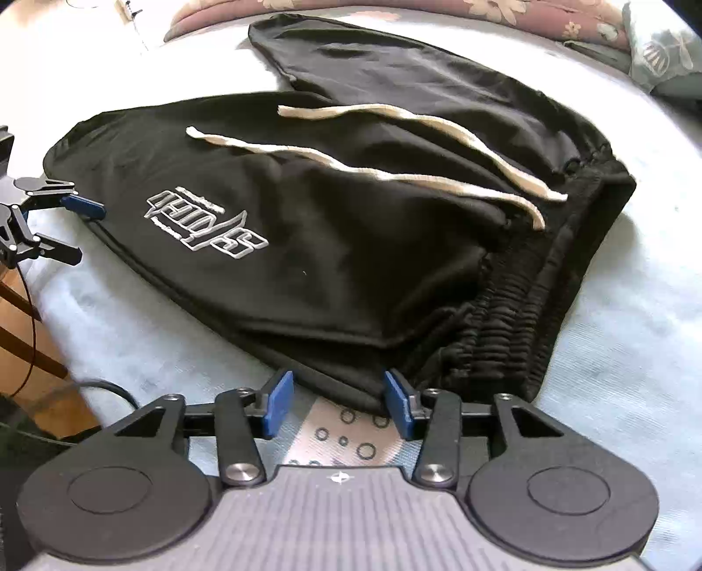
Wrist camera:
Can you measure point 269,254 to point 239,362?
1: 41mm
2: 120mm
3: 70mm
3
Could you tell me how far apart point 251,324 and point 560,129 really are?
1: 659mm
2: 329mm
2
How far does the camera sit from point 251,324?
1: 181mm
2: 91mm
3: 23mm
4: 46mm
1
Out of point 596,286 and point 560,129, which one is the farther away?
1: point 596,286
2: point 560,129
2
